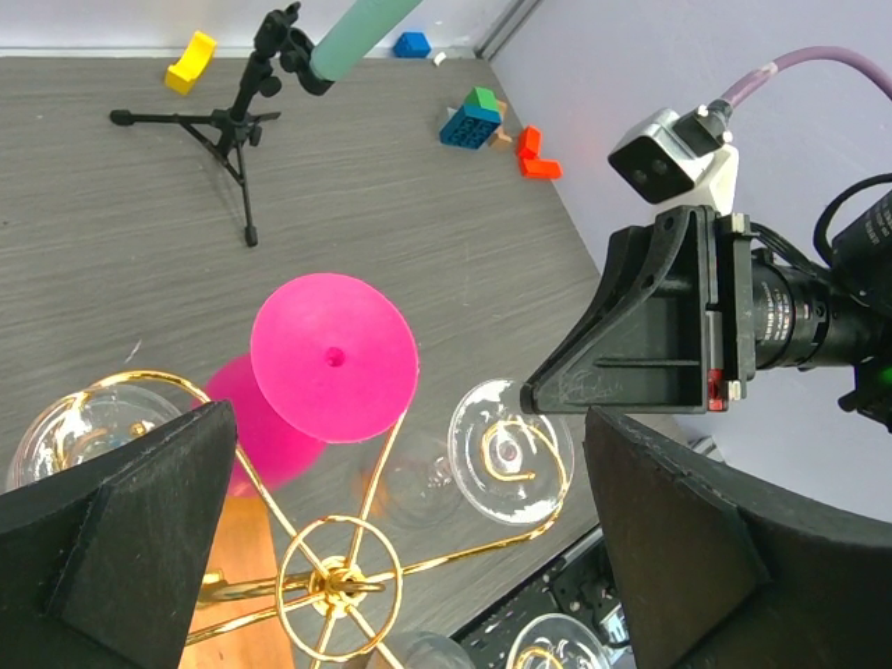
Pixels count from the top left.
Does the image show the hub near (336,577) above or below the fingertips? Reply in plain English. The hub near (336,577) appears below the fingertips in the image.
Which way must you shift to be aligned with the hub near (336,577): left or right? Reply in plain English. Should be left.
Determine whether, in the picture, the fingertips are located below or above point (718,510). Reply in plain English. The fingertips appear above point (718,510) in the picture.
